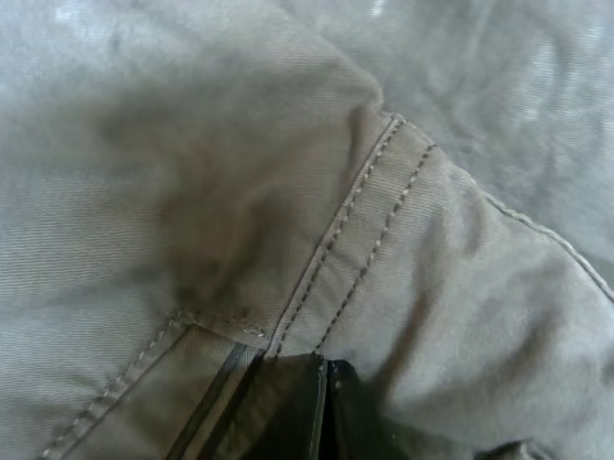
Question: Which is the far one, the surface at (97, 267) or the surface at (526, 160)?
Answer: The surface at (526, 160)

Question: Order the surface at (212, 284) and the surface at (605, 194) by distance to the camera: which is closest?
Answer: The surface at (212, 284)

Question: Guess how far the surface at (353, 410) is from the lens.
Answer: 0.067 m

